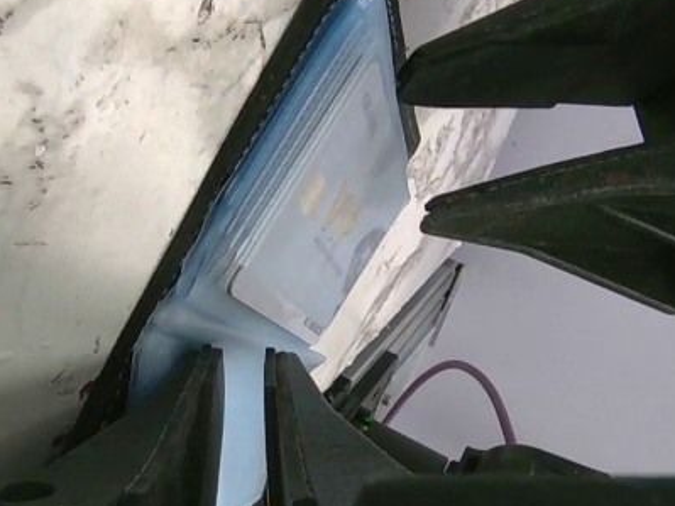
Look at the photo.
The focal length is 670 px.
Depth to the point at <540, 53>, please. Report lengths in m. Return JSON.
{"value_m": 0.170}
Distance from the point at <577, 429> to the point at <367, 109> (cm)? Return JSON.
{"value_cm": 58.7}
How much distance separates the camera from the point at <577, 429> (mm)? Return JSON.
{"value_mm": 652}
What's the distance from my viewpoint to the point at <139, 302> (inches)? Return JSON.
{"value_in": 4.6}
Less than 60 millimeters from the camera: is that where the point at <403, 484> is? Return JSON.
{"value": true}
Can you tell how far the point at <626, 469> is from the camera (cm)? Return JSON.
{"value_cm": 64.3}
